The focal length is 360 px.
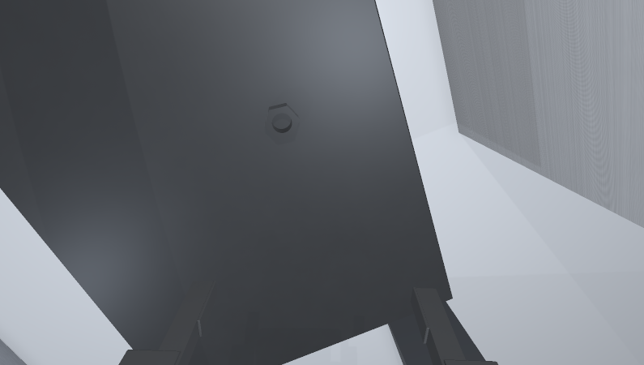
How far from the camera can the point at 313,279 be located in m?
0.56

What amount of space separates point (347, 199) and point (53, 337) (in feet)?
4.53

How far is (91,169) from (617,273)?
2.00 metres

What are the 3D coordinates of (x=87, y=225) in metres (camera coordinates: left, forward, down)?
(0.313, 0.473, 0.058)

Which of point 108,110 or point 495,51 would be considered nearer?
point 108,110

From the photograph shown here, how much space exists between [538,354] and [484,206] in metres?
0.93

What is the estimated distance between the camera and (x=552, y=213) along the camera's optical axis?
1.41 metres

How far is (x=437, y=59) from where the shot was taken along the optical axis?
3.639 feet

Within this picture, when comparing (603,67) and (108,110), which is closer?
(108,110)

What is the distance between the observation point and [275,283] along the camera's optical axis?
1.815ft

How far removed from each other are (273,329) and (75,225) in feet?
1.08

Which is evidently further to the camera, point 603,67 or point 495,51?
point 495,51

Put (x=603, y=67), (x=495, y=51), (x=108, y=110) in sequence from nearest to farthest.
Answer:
(x=108, y=110) < (x=603, y=67) < (x=495, y=51)

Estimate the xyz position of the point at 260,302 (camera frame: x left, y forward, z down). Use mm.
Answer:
(97, 563, 189)

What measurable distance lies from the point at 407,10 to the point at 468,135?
1.407ft

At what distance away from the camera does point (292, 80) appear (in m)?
0.44

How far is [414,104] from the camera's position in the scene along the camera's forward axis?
1153mm

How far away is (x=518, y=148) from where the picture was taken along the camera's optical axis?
2.974 ft

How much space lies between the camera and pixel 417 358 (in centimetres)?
116.1

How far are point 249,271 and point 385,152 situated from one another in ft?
0.87

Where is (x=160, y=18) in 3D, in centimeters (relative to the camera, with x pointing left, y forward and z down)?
(17.9, 39.4, -18.2)

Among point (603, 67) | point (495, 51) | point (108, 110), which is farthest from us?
point (495, 51)

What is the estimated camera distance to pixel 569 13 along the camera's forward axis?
23.71 inches
